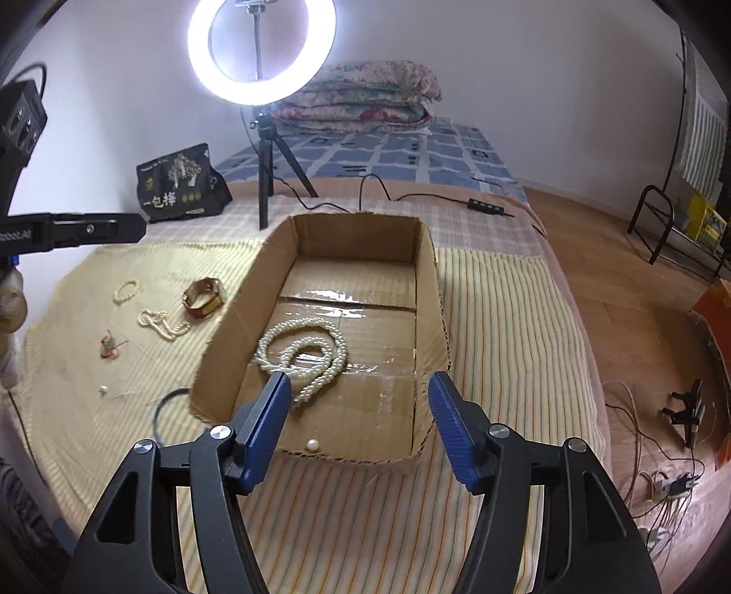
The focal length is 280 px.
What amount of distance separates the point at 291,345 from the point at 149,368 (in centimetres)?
18.2

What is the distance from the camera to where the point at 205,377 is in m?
0.186

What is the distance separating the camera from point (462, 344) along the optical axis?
0.861 feet

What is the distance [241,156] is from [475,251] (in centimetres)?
95.6

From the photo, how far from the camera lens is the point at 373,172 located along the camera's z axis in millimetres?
634

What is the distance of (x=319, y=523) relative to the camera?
0.158 metres

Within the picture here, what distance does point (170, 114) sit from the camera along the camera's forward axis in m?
0.571

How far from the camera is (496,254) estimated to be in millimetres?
355

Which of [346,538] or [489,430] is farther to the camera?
[346,538]

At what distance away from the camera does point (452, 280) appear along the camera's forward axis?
0.326 metres

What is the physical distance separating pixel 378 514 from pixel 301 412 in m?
0.104

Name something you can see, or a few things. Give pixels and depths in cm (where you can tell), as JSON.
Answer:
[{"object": "ring light", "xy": [261, 47]}, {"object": "coiled pearl necklace", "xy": [301, 352]}, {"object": "open cardboard box", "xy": [424, 292]}, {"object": "loose pearl", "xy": [312, 444], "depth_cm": 19.6}, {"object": "yellow striped cloth", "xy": [494, 311], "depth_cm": 28.8}, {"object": "bangle", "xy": [204, 299]}]

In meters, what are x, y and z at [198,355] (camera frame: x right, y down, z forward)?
(-0.174, 0.055, 0.265)

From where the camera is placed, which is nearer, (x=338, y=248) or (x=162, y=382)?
(x=162, y=382)

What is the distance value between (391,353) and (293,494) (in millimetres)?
152

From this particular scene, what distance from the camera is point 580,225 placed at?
1096 mm

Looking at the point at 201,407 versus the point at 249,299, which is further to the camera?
the point at 249,299

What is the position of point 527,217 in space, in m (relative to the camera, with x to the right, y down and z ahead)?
(0.322, -0.167, 0.454)
